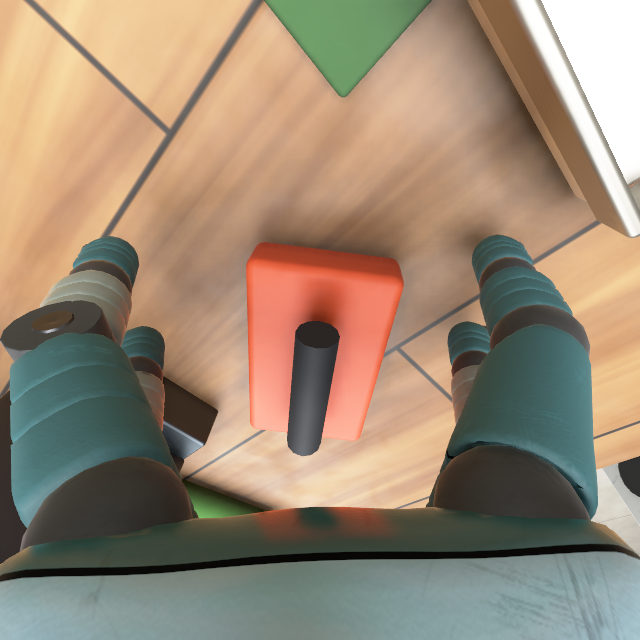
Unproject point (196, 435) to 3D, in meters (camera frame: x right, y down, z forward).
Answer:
(-0.068, 0.063, 0.183)

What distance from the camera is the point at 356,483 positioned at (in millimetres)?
242

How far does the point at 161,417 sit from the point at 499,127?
0.144 meters

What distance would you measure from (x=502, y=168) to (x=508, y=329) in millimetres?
73

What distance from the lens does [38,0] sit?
0.327 ft

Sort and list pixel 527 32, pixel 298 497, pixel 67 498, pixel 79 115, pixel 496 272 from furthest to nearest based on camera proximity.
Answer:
pixel 298 497
pixel 79 115
pixel 496 272
pixel 527 32
pixel 67 498

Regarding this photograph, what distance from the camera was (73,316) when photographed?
7.0 cm

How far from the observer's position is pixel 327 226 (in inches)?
5.25

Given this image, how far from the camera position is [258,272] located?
123mm

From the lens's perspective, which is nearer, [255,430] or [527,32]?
[527,32]

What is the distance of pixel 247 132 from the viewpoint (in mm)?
116

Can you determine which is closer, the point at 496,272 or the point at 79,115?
the point at 496,272

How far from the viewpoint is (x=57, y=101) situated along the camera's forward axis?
0.376 feet

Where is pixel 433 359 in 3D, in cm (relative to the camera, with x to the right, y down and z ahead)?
(5.8, 2.0, 16.9)

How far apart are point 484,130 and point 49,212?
17.0 centimetres

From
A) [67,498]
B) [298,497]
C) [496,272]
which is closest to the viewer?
[67,498]

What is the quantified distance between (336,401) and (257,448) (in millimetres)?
95

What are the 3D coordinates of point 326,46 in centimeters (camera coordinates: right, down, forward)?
(0.2, -8.1, 9.9)

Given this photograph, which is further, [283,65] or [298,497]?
[298,497]

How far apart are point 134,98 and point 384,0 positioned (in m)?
0.084

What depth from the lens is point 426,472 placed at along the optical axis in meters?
0.228

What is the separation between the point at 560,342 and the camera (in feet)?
0.210

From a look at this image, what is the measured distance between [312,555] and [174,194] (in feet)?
0.440
